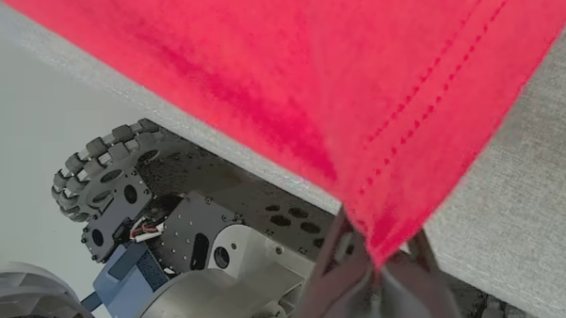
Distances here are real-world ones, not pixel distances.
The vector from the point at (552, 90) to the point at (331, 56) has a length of three inches.
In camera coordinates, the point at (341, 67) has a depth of five inches.
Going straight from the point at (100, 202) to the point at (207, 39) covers twenty-three inches.
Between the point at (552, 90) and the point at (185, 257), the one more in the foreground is the point at (552, 90).
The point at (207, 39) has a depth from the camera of seven inches.
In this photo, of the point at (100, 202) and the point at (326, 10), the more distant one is the point at (100, 202).
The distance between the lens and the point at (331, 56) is six inches.
